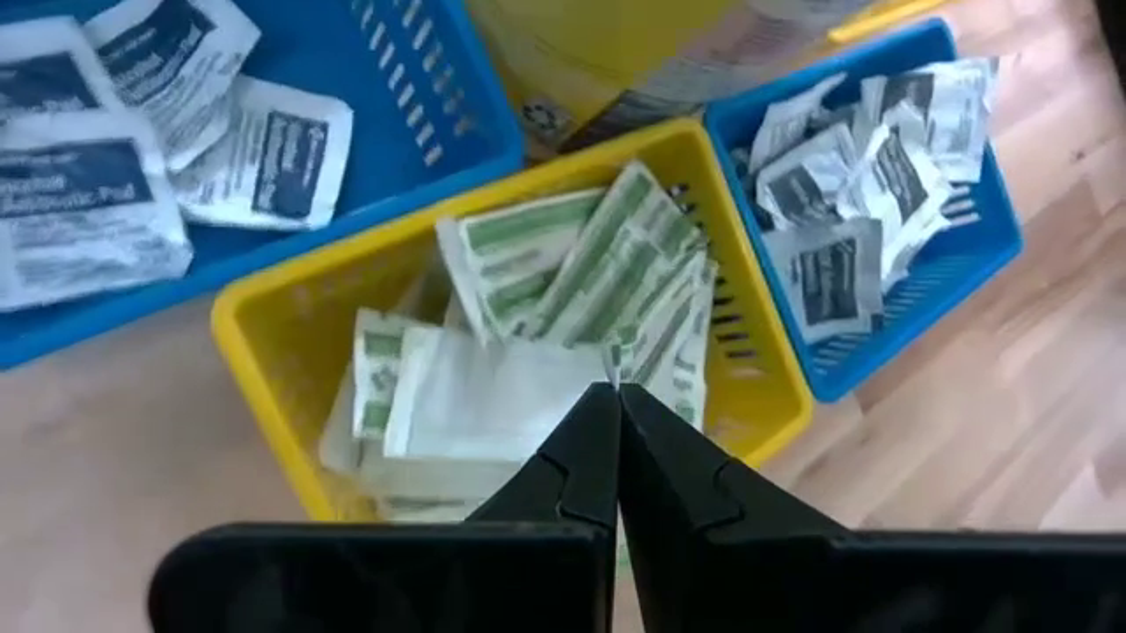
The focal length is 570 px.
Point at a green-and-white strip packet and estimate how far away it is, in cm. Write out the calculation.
Pixel: (639, 240)
Endpoints: (577, 242), (652, 307)
Size in pixels = sqrt((652 - 577)^2 + (307 - 242)^2) = 99 px
Physical size: about 3.3 cm
Depth = focal length * physical size / size in pixels = 570 * 3.3 / 99 = 19.0 cm
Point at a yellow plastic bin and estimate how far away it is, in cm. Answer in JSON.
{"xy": [284, 315], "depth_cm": 14.7}
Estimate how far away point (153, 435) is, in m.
0.167
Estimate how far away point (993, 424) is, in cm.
33.6
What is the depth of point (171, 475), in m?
0.168
